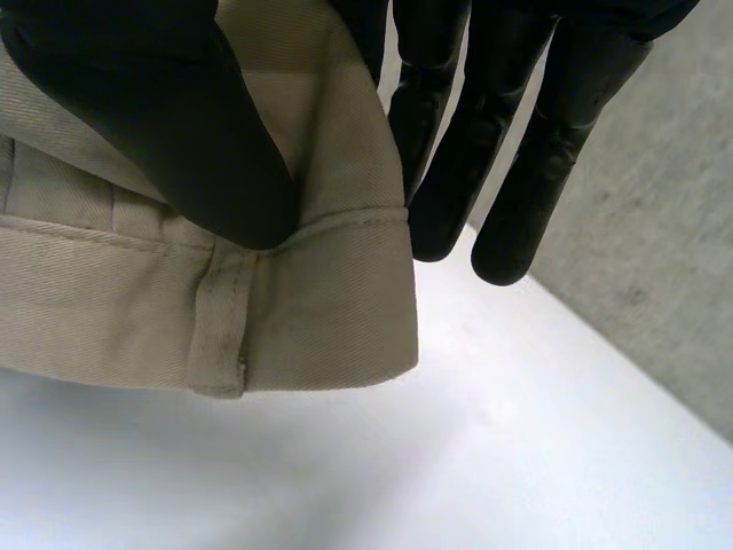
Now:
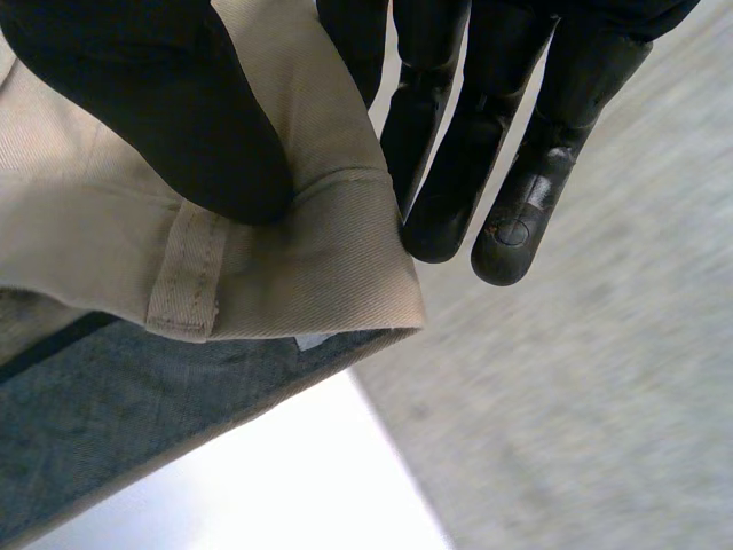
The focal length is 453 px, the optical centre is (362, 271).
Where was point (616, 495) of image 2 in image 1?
out of view
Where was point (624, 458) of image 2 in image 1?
out of view
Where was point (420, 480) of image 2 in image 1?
[658, 373]
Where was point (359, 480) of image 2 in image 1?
[589, 382]
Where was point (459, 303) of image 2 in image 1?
[648, 153]
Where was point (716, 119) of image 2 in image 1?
out of view
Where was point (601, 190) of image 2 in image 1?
out of view
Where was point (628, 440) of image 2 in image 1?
out of view
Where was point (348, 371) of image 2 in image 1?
[530, 277]
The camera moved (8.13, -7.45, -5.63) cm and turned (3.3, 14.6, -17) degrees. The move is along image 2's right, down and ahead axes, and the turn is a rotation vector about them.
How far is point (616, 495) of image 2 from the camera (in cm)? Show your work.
Match in image 1: out of view, so can't triangulate
Estimated depth ≈ 60.0 cm
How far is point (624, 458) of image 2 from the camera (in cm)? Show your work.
Match in image 1: out of view, so can't triangulate
Estimated depth ≈ 59.9 cm
